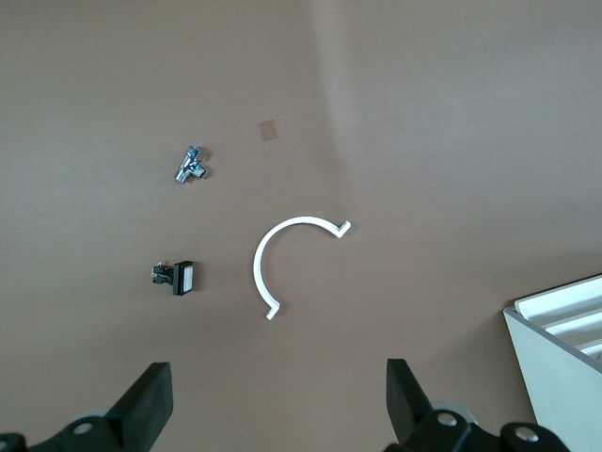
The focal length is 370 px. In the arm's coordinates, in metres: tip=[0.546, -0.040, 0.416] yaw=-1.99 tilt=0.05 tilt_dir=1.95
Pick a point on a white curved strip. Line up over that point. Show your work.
White curved strip: at (302, 220)
Spot straight below the gripper: (307, 235)
Error right in the picture ≈ -0.008 m
Error up in the picture ≈ 0.024 m
Picture right, in the arm's axes = (cos(yaw), sin(yaw)) = (cos(-1.99), sin(-1.99)) = (-0.407, -0.913)
Picture up, in the arm's axes = (-sin(yaw), cos(yaw)) = (0.913, -0.407)
Move = error right * picture right + error up * picture up = -0.008 * (-0.407, -0.913) + 0.024 * (0.913, -0.407) = (0.025, -0.002) m
Goal = tip + move = (0.546, -0.040) + (0.025, -0.002) = (0.571, -0.042) m
Length of the move = sqrt(0.025^2 + (-0.002)^2) = 0.025 m
Lined up before the move (within 0.02 m)? 0.025 >= 0.02, so no
